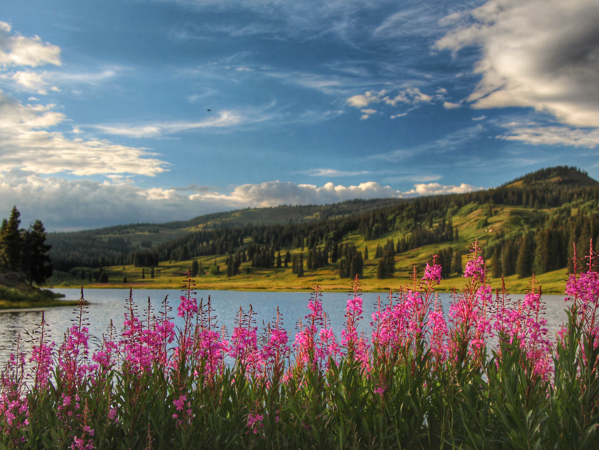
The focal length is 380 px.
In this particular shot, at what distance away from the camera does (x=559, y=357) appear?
675cm

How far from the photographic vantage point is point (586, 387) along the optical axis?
5.72 meters

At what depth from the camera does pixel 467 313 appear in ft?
23.8

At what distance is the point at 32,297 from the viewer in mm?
78224

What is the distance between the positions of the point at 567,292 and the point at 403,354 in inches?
117

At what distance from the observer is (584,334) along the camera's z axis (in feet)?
19.7

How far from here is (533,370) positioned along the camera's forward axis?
6648mm

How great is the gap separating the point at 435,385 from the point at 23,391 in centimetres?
979

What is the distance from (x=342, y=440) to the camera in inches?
243

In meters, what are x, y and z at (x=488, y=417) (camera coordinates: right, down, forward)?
(3.39, 3.45, 6.79)

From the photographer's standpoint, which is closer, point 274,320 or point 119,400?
point 119,400

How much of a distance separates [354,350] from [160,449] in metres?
3.83

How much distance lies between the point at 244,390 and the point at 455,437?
403 cm

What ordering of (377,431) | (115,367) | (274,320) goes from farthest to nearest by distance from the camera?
(274,320), (115,367), (377,431)

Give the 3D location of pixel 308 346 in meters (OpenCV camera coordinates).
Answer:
(0.17, 2.39, 7.52)

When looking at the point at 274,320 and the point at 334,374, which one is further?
the point at 274,320

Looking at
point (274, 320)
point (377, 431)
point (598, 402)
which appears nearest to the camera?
point (598, 402)

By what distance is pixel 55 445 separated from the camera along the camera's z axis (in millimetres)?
6361

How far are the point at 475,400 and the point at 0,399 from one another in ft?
33.0

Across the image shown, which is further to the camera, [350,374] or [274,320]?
[274,320]

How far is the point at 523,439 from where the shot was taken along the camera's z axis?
5693 millimetres

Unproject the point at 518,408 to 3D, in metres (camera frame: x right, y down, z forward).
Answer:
(3.47, 2.91, 6.00)

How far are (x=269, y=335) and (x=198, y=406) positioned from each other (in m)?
1.81
